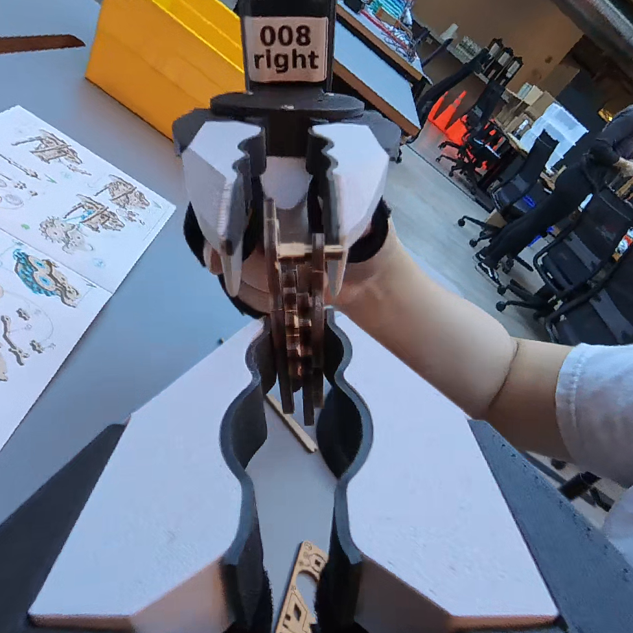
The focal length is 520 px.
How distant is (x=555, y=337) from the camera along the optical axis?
268.4cm

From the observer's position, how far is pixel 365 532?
7.2 centimetres

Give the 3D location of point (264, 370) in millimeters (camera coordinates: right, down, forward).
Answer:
(-12, 14, 119)

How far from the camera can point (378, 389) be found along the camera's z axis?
0.337ft

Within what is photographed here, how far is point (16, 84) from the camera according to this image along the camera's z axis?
456 millimetres

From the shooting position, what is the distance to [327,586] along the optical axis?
271mm

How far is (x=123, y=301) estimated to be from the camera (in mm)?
343

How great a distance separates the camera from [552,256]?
3.611 metres

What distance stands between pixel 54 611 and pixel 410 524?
0.048m

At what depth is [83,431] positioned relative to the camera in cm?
25.5

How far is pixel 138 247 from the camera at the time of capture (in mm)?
394

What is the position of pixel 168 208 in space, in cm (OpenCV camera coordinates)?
(-12.8, -8.8, 46.0)

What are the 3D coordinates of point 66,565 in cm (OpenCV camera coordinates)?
(-3.4, 3.4, 6.6)
